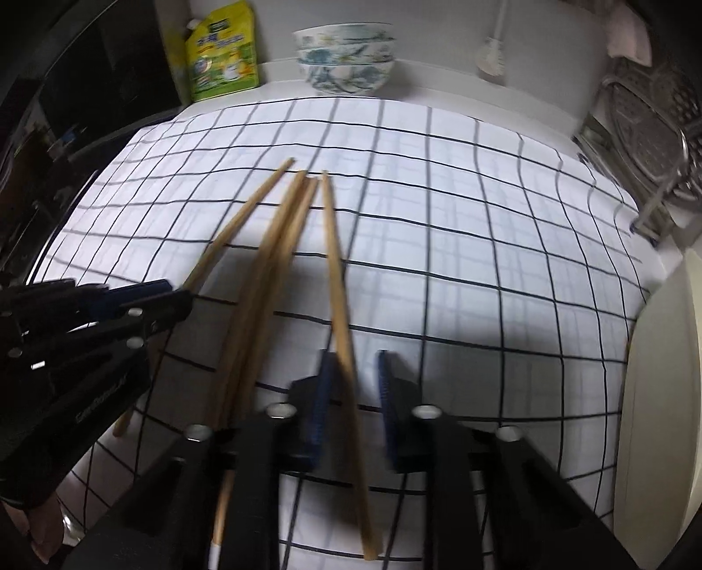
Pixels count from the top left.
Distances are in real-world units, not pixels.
point-to-point distance the point at [241, 278]–the point at [331, 280]: 2.1 inches
depth at the point at [141, 368]: 2.7 inches
the point at [410, 182] distance to camera: 7.3 inches
the point at [423, 449] depth from viewpoint: 2.6 inches
the point at [331, 280] camera depth: 5.7 inches
